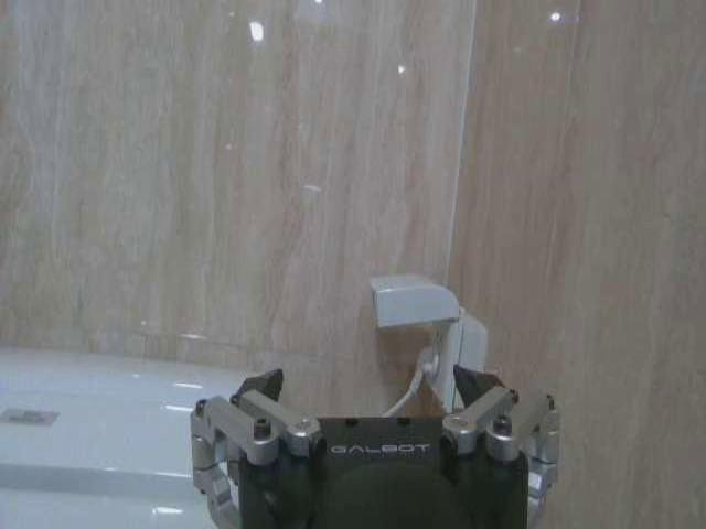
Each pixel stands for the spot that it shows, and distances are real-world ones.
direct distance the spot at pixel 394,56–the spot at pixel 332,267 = 26.9 cm.
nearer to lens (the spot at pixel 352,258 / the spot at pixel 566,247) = The spot at pixel 566,247.
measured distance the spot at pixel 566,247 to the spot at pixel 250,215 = 42.0 cm.
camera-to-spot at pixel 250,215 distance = 54.8 cm.
